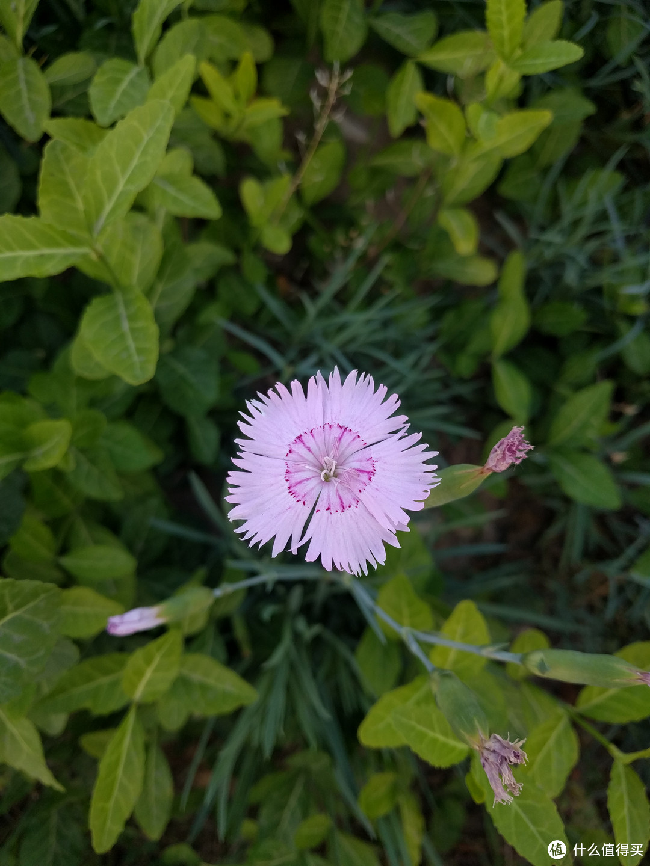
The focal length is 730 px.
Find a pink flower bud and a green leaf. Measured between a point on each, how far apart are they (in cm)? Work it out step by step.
Pink flower bud: at (134, 621), depth ≈ 14.2 cm
Green leaf: at (117, 783), depth ≈ 14.0 cm
Offset across the image ≈ 3.1 cm
Depth offset = 14.2 − 14.0 = 0.2 cm
Distance = √(offset across the image² + depth offset²) = √(3.1² + 0.2²) = 3.1 cm
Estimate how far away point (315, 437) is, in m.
0.125
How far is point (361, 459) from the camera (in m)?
0.124
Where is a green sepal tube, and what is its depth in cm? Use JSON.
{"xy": [581, 667], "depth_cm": 12.0}
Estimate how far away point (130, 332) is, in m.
0.132
